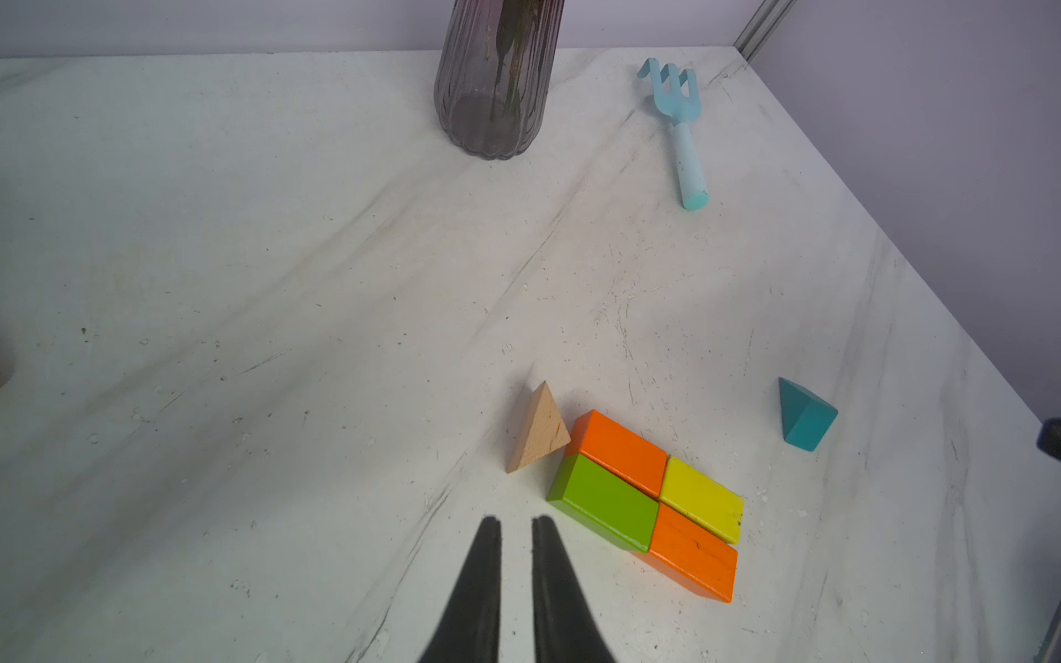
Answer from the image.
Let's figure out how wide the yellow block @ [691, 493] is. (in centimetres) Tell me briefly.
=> The span of the yellow block @ [691, 493] from edge to edge is 3 centimetres.
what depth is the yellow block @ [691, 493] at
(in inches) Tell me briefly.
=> Looking through the camera, the yellow block @ [691, 493] is about 10 inches away.
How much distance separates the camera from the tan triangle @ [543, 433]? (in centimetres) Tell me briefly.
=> Relative to the camera, the tan triangle @ [543, 433] sits at a depth of 24 centimetres.
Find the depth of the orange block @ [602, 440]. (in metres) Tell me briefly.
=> Seen from the camera, the orange block @ [602, 440] lies at a depth of 0.25 metres.
